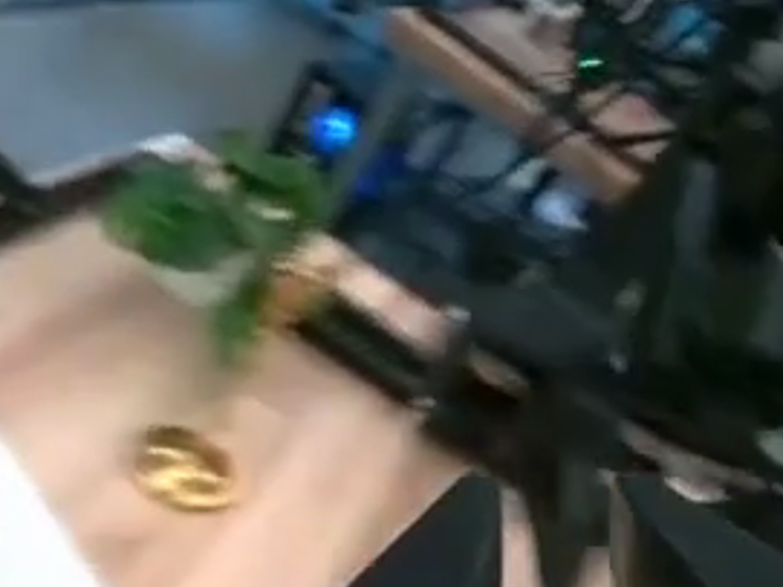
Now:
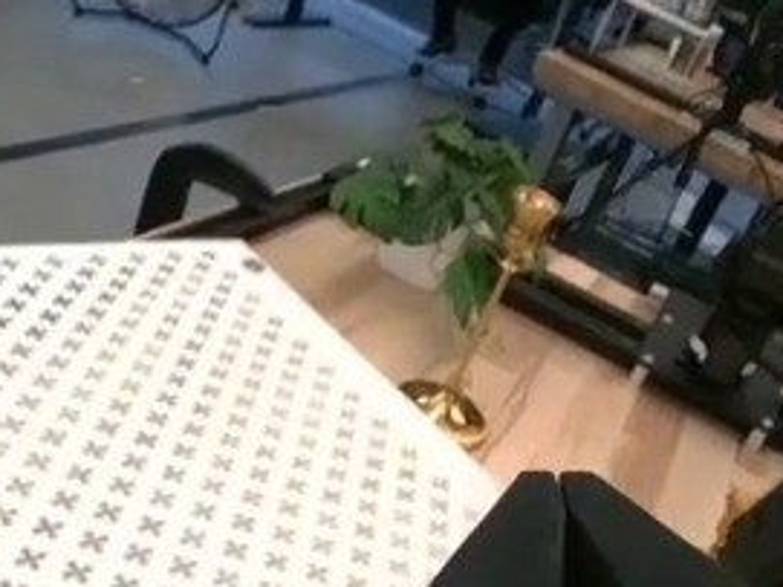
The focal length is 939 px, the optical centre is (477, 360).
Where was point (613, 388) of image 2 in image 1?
[383, 435]
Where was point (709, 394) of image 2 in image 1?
[483, 444]
